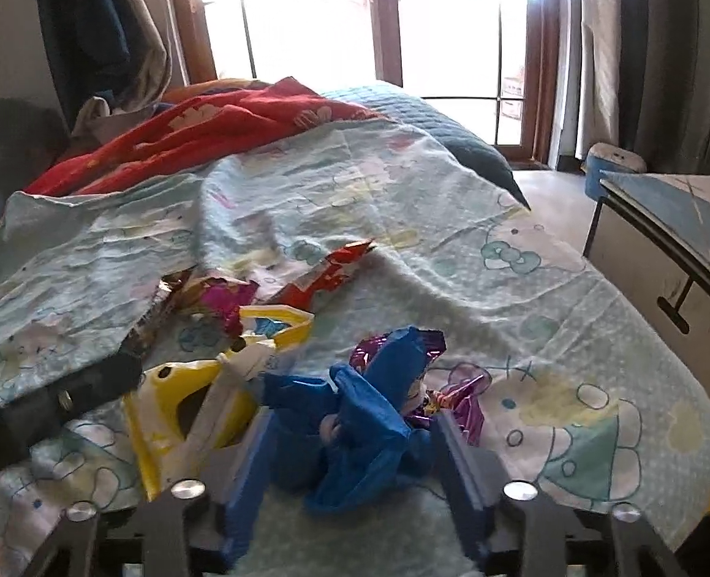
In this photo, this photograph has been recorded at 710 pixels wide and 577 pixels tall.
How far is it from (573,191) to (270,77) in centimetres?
153.4

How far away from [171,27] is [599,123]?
1954 mm

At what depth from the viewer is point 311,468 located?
133 mm

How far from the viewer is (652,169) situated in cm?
153.4

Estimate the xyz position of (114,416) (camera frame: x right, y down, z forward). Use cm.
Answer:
(-14.0, 7.1, 17.6)

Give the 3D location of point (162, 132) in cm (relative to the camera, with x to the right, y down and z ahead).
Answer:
(-33.3, -28.0, 55.5)

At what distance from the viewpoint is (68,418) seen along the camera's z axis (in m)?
0.11

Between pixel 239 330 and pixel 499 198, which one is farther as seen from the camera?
pixel 499 198

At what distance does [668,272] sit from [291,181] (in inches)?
29.13

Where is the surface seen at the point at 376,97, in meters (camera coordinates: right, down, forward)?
(0.066, -0.598, 1.067)

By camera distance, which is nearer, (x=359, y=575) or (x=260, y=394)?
(x=359, y=575)

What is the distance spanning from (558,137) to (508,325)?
1.96m

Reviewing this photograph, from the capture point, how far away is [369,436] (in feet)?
0.40

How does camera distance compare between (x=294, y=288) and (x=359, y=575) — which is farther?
(x=294, y=288)

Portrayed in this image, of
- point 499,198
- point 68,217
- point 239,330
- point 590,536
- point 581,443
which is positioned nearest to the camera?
point 590,536

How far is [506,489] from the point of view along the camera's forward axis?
0.228 ft

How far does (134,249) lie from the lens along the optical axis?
12.47 inches

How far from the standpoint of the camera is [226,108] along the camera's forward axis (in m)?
0.48

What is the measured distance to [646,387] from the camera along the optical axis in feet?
0.53

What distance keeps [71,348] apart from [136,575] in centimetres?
18.6

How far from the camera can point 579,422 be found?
0.504 feet

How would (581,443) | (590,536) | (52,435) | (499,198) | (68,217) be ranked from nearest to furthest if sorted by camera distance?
(590,536), (52,435), (581,443), (499,198), (68,217)

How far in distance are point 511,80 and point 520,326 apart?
6.378 feet
